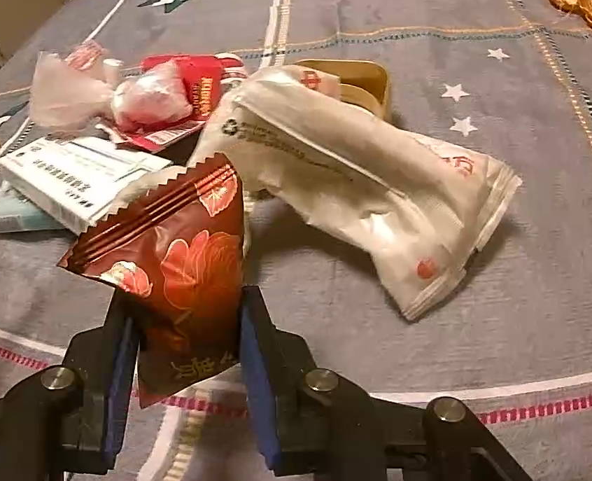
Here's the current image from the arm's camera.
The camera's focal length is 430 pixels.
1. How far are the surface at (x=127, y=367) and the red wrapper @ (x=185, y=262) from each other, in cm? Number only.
2.8
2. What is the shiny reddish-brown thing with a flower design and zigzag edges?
It is a small sealed packet.
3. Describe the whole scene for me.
A black gripper is holding up a small packet over a grey patterned cloth. Behind it is a loose pile of items, including a white packet with printing on it, a white box, a knotted plastic bag and some red packaging. The cloth is decorated with white stars and coloured stripes.
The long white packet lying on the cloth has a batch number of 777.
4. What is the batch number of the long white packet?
Batch number 777
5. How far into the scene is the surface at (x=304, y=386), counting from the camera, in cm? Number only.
7.9
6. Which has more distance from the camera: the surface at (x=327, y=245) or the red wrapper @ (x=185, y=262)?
surface at (x=327, y=245)
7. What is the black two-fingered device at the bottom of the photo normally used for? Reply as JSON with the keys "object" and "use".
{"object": "gripper", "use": "grasping and holding objects"}
